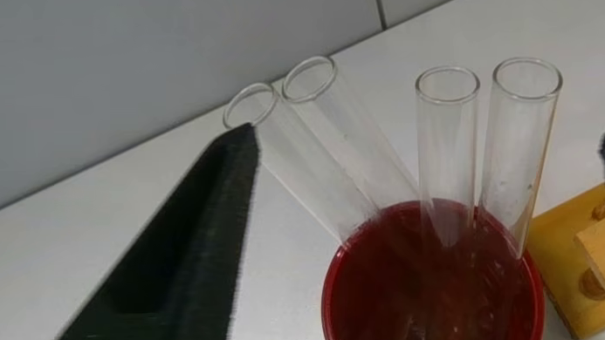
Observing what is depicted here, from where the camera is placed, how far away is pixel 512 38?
1.103 feet

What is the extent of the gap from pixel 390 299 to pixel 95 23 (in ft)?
0.64

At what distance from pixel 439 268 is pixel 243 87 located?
0.19 meters

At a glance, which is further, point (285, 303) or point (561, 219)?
point (285, 303)

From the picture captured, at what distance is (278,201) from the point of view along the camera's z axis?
0.34m

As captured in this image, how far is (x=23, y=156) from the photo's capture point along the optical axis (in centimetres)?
35.2

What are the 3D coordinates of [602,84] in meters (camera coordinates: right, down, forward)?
(0.177, -0.051, 0.310)

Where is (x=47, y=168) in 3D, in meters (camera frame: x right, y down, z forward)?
(-0.154, -0.001, 0.370)

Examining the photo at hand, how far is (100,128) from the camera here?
355 mm

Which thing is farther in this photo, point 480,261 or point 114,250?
point 114,250

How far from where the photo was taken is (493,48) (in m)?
0.34

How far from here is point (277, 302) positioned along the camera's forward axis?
31.5 cm

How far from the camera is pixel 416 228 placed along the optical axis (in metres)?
0.22

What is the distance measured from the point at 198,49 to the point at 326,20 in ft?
0.25

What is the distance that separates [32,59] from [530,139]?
0.24 meters

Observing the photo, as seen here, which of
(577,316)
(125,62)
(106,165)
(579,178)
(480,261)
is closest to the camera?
(480,261)

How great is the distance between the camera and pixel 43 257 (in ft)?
1.19
